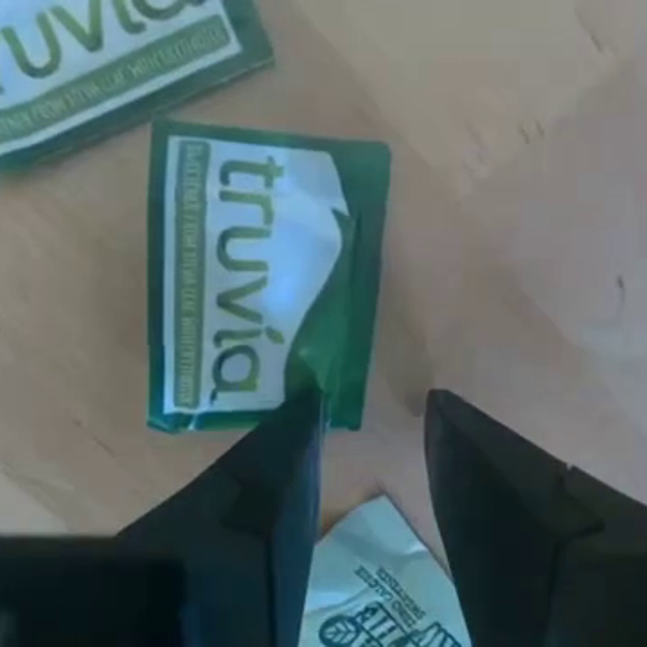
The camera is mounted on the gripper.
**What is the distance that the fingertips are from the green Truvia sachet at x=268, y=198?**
The green Truvia sachet at x=268, y=198 is 4.5cm away.

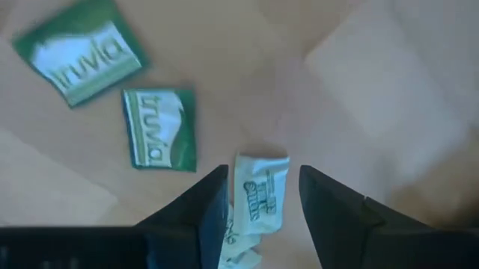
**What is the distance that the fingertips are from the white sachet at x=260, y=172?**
The white sachet at x=260, y=172 is 4.6cm away.

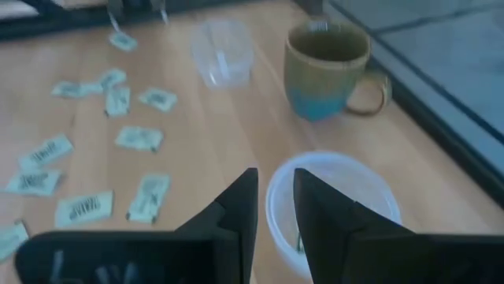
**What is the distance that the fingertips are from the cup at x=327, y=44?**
The cup at x=327, y=44 is 29.3cm away.

